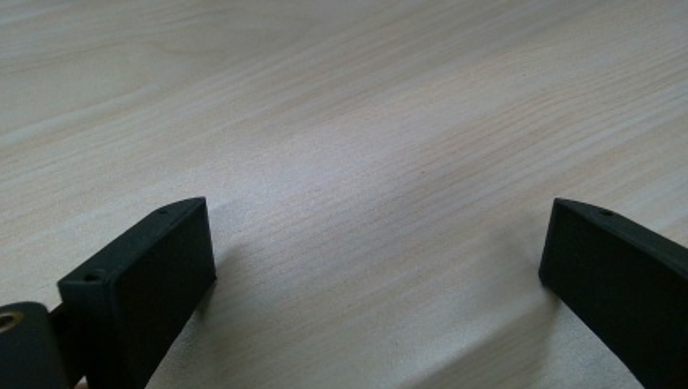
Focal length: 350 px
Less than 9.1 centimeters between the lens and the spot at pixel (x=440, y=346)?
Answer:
no
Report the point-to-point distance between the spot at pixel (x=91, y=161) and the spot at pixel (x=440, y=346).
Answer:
about 16.1 centimeters
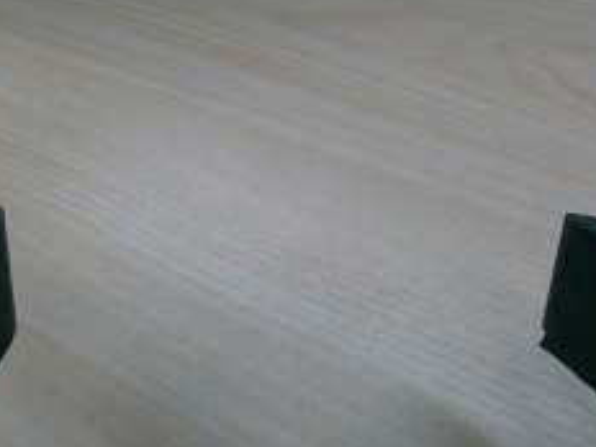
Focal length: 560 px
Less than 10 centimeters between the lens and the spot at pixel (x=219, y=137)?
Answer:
no
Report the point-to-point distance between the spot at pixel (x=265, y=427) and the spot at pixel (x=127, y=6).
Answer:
about 17.1 centimeters
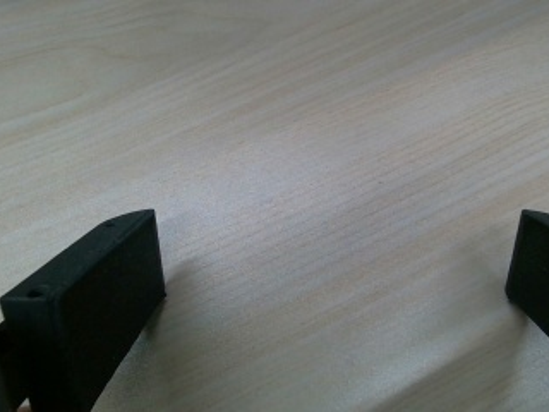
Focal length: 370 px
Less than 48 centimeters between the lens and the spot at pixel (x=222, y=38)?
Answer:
yes
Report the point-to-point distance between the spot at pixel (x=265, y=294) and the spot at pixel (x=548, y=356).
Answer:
about 9.6 centimeters
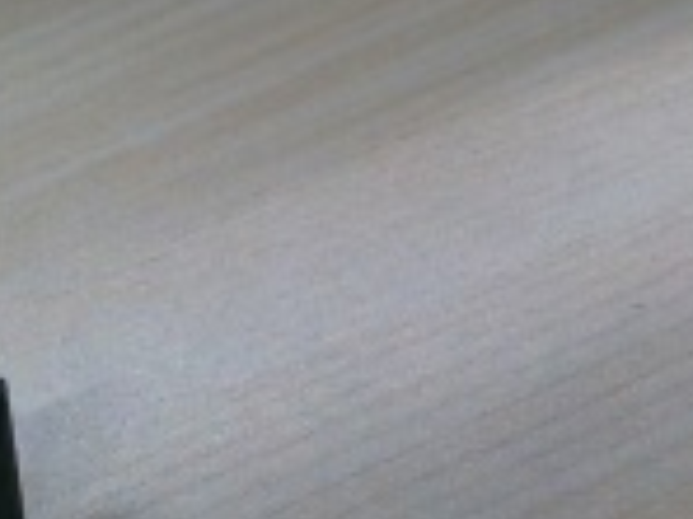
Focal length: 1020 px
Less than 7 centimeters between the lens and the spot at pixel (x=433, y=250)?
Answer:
no
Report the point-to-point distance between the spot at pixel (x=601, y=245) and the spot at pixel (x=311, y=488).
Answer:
about 5.8 centimeters
